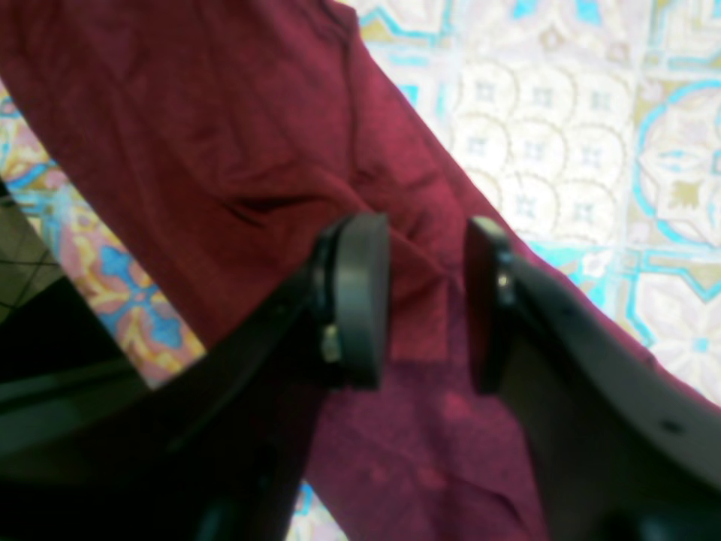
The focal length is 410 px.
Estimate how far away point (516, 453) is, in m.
0.190
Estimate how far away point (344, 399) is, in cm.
19.4
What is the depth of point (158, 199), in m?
0.200
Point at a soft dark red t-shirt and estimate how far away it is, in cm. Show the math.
Pixel: (228, 128)
Opposite edges: (188, 322), (430, 133)
Size in the image = √((430 - 188)² + (322 - 133)²) = 307 px
Real size ≈ 14.8 cm
Depth = focal length · real size / size in the image = 410 · 14.8 / 307 = 19.8 cm
